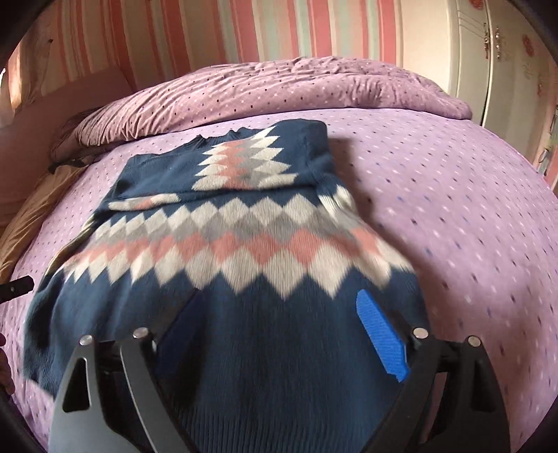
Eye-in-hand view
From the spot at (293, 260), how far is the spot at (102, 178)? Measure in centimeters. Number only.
68.5

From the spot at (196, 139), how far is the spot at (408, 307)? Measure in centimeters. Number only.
56.1

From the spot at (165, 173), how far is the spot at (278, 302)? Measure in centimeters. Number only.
33.8

